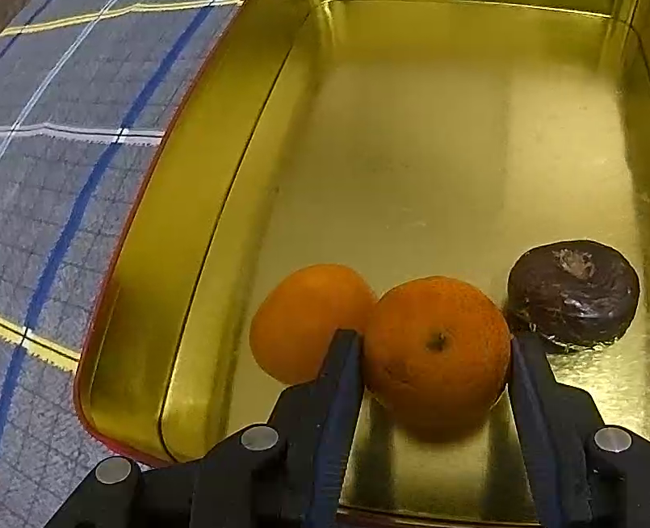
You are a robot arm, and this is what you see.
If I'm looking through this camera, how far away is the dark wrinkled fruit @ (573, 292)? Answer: 12 centimeters.
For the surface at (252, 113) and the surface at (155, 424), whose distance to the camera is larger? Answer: The surface at (252, 113).
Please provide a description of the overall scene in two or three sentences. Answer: A shiny gold-coloured tray rests on a grey cloth patterned with blue, white and yellow lines. Two orange, rounded fruit-like items and a dark, wrinkled round item are in view over the tray. The two dark fingers of a gripper extend from the bottom of the view, on either side of one of the orange items.
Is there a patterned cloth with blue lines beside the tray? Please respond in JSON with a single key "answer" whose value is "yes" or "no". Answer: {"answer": "yes"}
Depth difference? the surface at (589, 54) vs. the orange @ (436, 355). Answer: 9 centimeters.
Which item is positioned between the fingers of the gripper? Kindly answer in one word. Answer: Orange
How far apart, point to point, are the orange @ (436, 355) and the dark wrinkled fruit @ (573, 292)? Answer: 4 centimeters.
